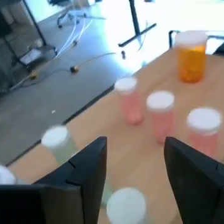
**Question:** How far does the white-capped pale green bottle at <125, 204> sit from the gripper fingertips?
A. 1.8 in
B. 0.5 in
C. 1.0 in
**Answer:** A. 1.8 in

